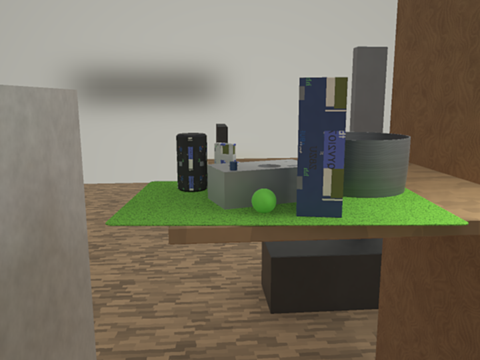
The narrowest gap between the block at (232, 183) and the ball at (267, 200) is 2.6 centimetres.
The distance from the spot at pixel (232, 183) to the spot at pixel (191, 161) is 16.4 centimetres.
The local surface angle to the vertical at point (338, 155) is 0 degrees.
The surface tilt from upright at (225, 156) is 0 degrees.
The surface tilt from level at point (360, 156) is 89 degrees.
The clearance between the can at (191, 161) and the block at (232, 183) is 6.0 centimetres.
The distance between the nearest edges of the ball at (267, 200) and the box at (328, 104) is 3.5 centimetres.
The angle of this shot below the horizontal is 11 degrees.
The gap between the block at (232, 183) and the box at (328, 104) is 0.6 centimetres.
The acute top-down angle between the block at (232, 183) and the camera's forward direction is 68 degrees.
